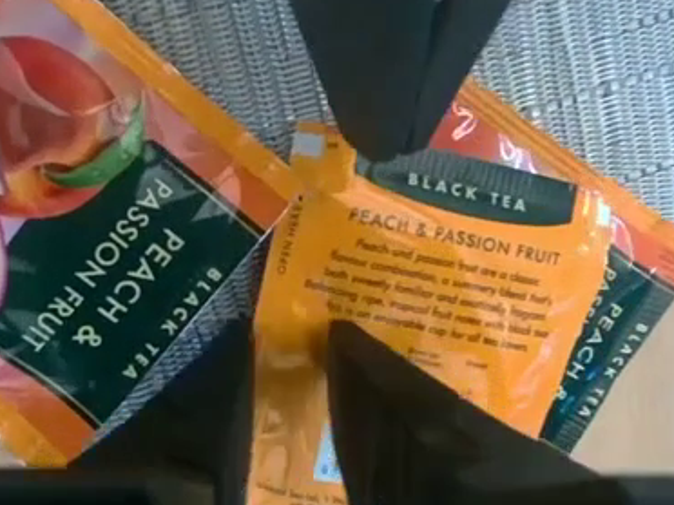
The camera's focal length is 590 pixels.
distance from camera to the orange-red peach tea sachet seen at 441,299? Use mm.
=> 112 mm
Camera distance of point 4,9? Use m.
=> 0.083 m
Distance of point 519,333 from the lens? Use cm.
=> 11.8 cm
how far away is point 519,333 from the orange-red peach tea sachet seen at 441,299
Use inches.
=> 0.7 in
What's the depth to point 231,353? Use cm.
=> 8.3 cm
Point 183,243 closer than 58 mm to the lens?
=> no
